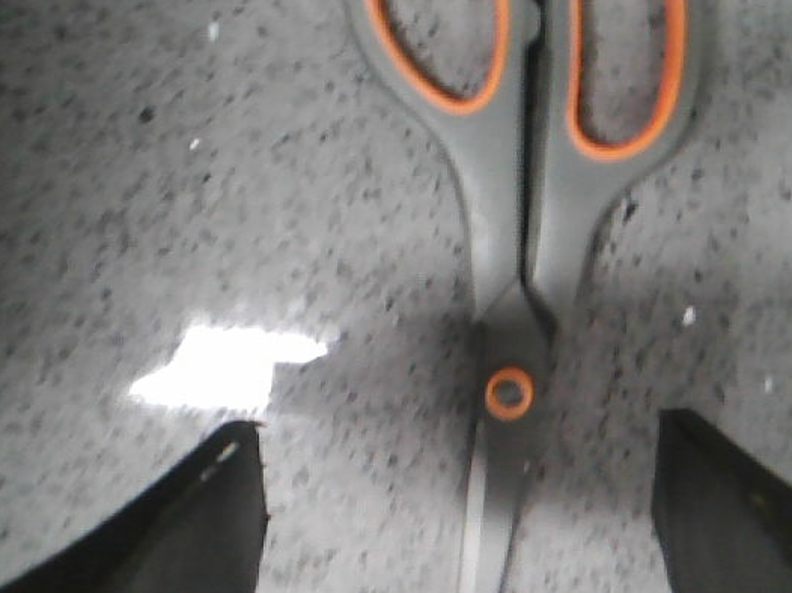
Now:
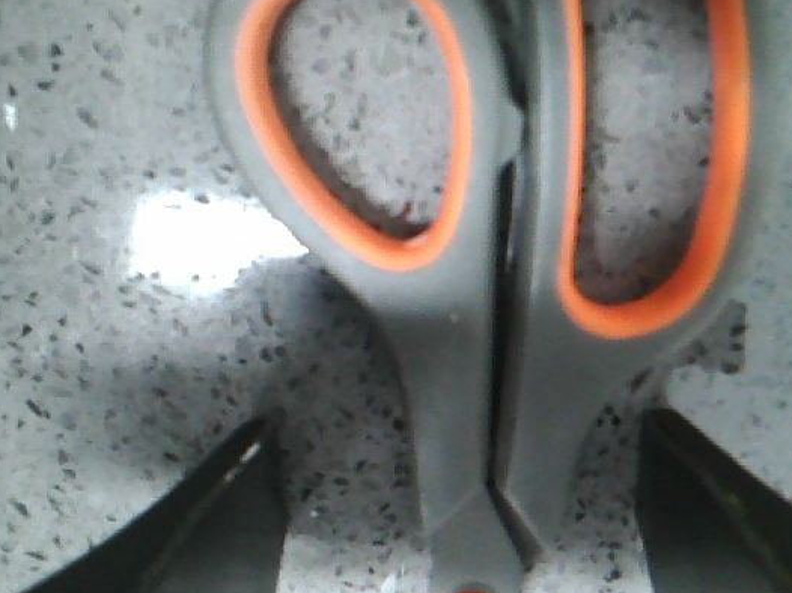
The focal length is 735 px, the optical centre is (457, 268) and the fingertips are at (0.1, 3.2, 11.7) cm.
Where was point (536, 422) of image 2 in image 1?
[554, 224]
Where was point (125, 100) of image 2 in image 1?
[286, 20]
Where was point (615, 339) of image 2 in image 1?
[606, 162]
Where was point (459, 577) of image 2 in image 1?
[500, 354]
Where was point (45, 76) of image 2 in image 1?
[239, 5]
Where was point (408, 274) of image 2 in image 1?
[466, 117]
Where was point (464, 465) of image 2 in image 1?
[504, 260]
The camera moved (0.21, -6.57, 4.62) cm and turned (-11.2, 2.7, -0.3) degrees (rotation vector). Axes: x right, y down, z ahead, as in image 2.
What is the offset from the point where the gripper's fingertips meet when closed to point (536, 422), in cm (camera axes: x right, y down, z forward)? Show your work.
Same point in image 1: (554, 224)
Lens distortion: small
With the camera's turn undone = (554, 224) rotated by (11.2, -2.7, 0.3) degrees = (522, 77)
Shift in y = 77 - 422 = -345 px
Pixels from centre = 77 - 268 = -191 px
Depth = (focal length · move down - pixels from centre · move ahead) / shift = (735 · (-6.57) - (-191) · 4.62) / (-345) = (-4828.95 - (-882.42)) / (-345) = -3946.53 / (-345) = 11.4 cm
Right of the camera = (x - centre x) · depth / focal length = (536 - 457) · 11.4 / 735 = 1.2 cm
Down from the camera = (y - centre y) · depth / focal length = (422 - 268) · 11.4 / 735 = 2.4 cm
From the fingertips = (right, down, depth) - fingertips = (1.2, 2.4, 11.4) - (0.1, 3.2, 11.7) = (1.1, -0.8, -0.3) cm
Would the fingertips close on that exact spot? yes
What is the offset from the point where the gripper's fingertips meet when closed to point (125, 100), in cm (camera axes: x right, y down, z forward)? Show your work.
Same point in image 1: (286, 20)
Lens distortion: small
With the camera's turn undone = (286, 20) rotated by (11.2, -2.7, 0.3) degrees = (233, -159)
Shift in y = -159 - 100 = -259 px
Pixels from centre = -159 - 268 = -427 px
Depth = (focal length · move down - pixels from centre · move ahead) / shift = (735 · (-6.57) - (-427) · 4.62) / (-259) = (-4828.95 - (-1972.74)) / (-259) = -2856.21 / (-259) = 11.0 cm
Right of the camera = (x - centre x) · depth / focal length = (125 - 457) · 11.0 / 735 = -5.0 cm
Down from the camera = (y - centre y) · depth / focal length = (100 - 268) · 11.0 / 735 = -2.5 cm
From the fingertips = (right, down, depth) - fingertips = (-5.0, -2.5, 11.0) - (0.1, 3.2, 11.7) = (-5.1, -5.7, -0.7) cm
Would the fingertips close on that exact spot? no
